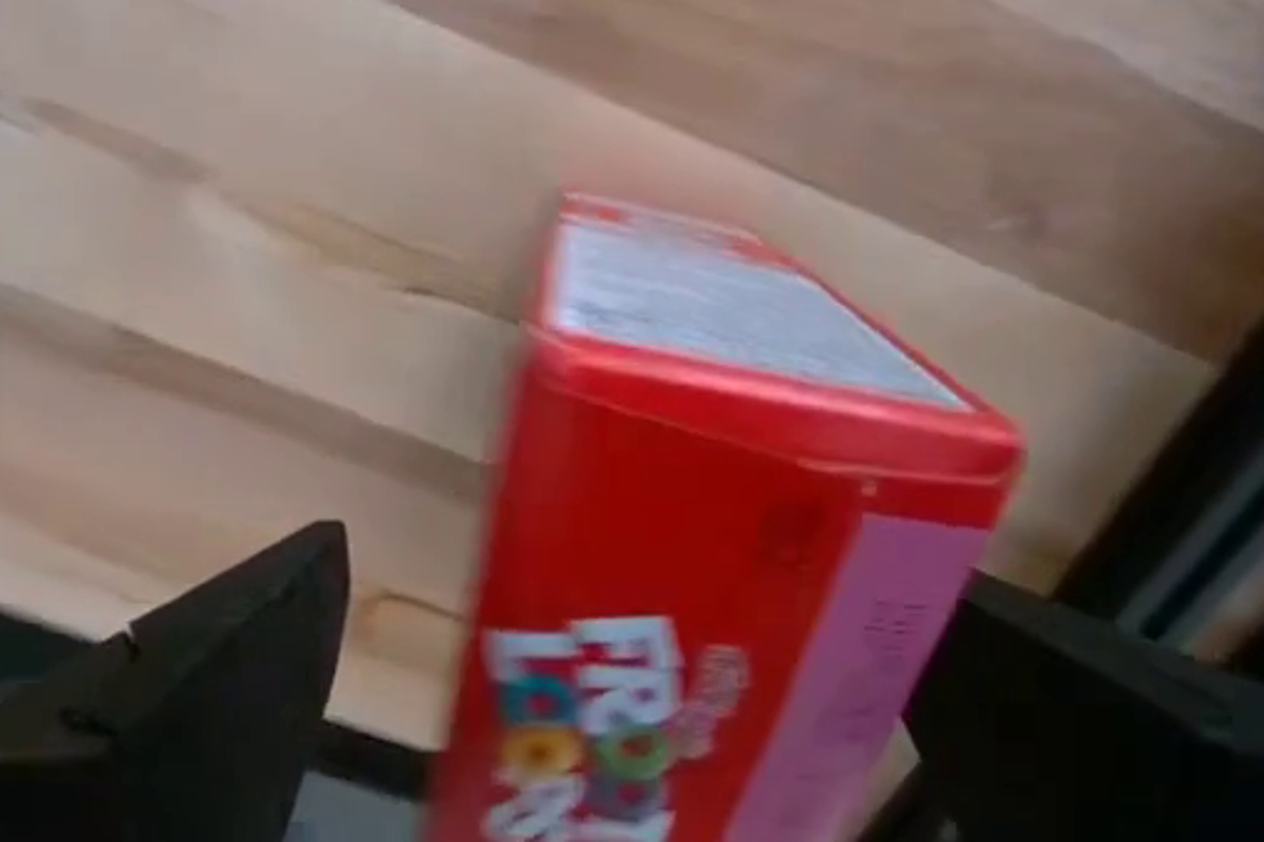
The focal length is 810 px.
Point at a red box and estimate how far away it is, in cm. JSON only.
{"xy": [758, 473], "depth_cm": 7.6}
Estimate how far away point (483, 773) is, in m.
0.092
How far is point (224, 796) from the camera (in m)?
0.076
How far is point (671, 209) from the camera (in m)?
0.178
